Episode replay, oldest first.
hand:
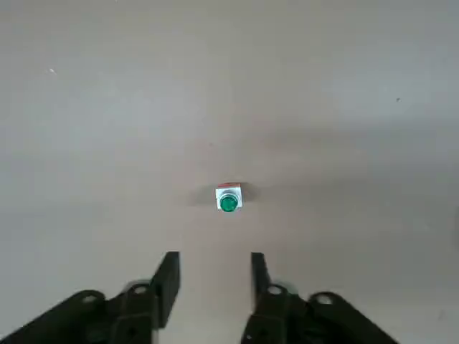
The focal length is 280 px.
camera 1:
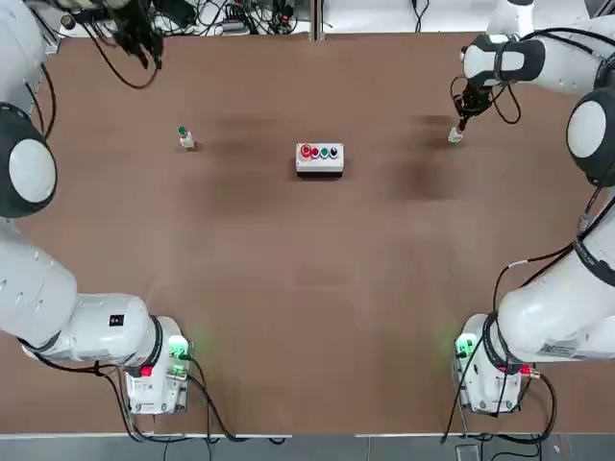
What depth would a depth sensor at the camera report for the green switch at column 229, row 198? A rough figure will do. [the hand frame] Its depth is about 39 cm.
